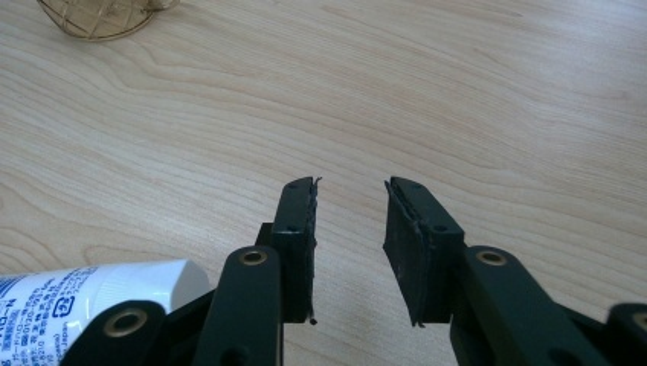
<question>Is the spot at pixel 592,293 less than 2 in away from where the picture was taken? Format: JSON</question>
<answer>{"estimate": false}</answer>
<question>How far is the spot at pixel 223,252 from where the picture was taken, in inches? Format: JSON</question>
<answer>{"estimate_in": 6.0}</answer>
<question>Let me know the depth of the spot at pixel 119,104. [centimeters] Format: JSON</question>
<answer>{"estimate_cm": 19.9}</answer>
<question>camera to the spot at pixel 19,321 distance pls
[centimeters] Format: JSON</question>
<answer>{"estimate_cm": 10.4}</answer>
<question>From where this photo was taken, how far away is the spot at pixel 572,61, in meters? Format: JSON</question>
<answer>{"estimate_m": 0.226}</answer>
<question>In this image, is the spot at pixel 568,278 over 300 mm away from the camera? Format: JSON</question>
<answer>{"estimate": false}</answer>
